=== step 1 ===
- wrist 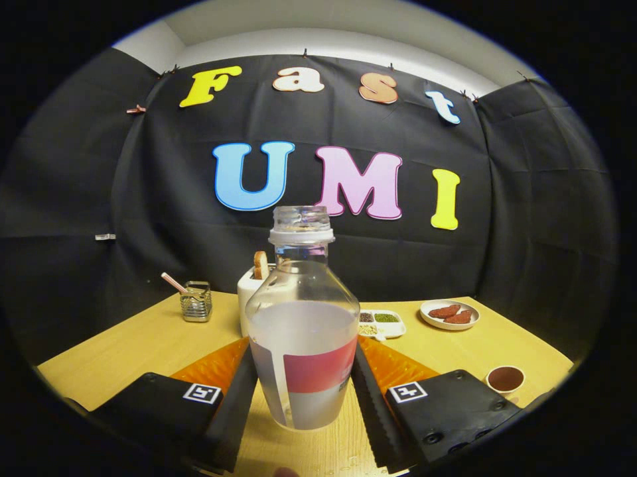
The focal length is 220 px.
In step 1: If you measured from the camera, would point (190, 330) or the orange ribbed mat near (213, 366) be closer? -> orange ribbed mat near (213, 366)
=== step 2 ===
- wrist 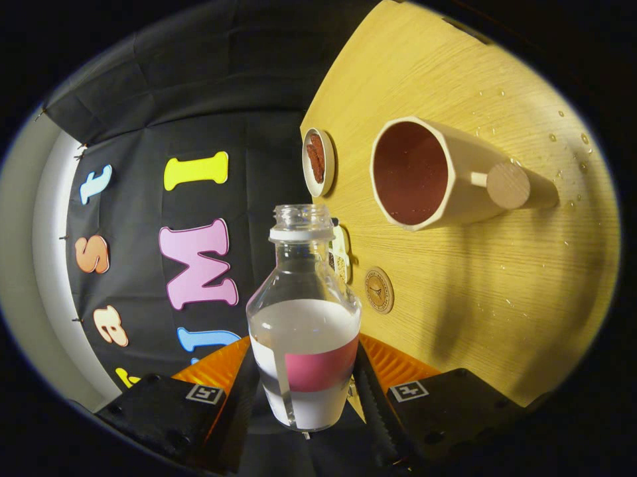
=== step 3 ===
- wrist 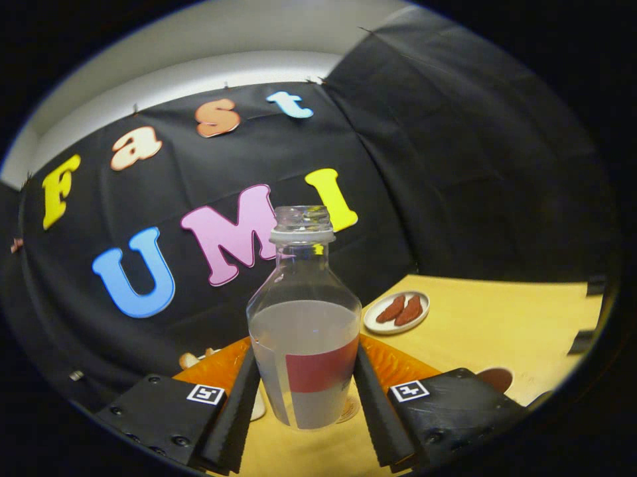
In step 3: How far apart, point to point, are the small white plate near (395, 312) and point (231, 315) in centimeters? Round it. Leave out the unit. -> 53
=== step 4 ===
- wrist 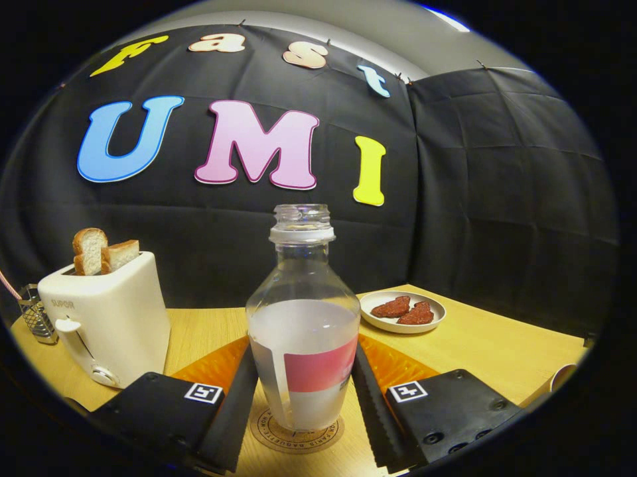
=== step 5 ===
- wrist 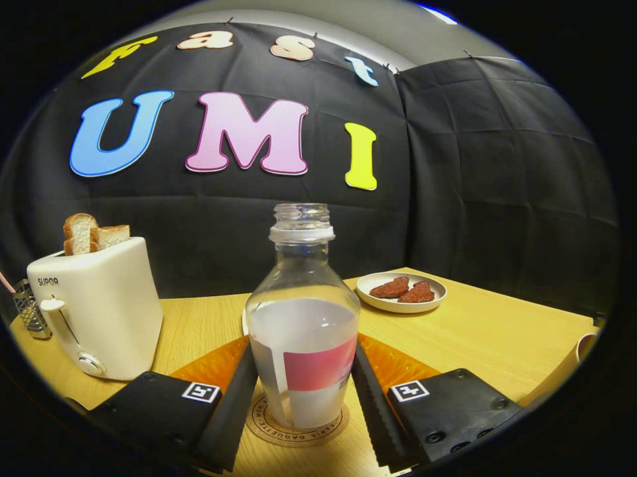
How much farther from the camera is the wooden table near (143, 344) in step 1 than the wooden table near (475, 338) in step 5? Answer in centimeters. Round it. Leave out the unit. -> 8
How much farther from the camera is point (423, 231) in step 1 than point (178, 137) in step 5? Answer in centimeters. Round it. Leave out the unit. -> 43
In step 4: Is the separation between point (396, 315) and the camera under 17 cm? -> no
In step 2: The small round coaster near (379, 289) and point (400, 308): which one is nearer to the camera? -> point (400, 308)
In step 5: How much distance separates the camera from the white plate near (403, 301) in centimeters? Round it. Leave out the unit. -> 37
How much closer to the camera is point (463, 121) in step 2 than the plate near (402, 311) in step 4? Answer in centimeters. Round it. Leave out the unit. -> 25
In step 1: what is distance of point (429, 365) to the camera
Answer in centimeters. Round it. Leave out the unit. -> 35
